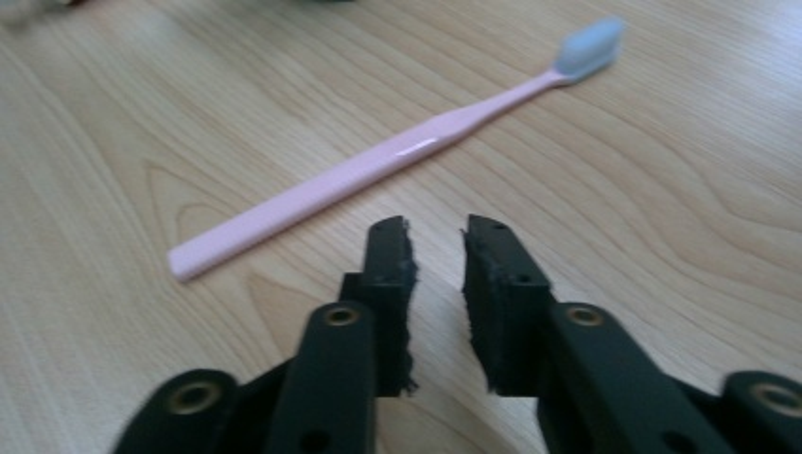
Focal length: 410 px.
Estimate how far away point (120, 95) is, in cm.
18.7
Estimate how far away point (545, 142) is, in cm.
15.3
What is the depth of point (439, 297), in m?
0.130
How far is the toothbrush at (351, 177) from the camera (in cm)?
15.6
